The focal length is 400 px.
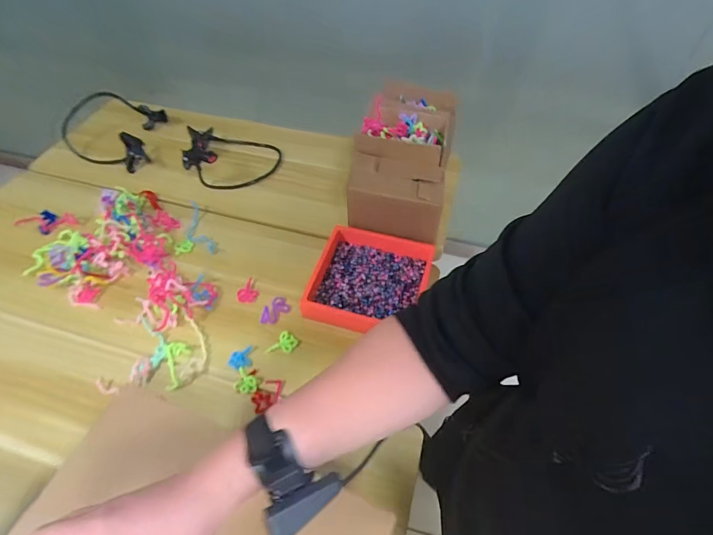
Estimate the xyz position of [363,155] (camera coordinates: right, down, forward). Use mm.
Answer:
(17, -272, 981)

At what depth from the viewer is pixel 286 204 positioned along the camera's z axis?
1.215m

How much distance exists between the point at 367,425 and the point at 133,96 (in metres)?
2.057

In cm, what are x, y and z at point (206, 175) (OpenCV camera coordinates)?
(-48.6, -29.7, 130.9)

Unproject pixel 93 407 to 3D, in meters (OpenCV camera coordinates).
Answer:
(-0.526, 0.281, 0.807)

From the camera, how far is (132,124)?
1448mm

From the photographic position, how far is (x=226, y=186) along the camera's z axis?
1.232 metres

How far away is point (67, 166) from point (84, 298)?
0.613 meters

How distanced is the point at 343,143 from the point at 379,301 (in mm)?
682

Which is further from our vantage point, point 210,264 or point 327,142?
point 327,142

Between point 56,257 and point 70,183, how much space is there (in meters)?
0.424

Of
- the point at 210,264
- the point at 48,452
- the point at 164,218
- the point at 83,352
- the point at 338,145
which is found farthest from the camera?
the point at 338,145

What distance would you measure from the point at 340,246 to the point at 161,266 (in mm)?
461

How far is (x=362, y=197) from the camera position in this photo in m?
0.922

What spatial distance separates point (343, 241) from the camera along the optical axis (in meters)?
1.022

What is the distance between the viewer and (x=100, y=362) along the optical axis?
86.2 cm

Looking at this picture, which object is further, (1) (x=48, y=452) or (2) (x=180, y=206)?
(2) (x=180, y=206)

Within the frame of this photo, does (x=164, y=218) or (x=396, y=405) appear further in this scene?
(x=164, y=218)

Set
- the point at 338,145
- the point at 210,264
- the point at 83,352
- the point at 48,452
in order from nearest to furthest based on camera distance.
the point at 48,452, the point at 83,352, the point at 210,264, the point at 338,145

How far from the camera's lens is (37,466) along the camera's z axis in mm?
734

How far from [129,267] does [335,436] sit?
2.810 feet

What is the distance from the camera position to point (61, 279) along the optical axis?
95.5 cm

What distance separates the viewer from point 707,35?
0.932 meters
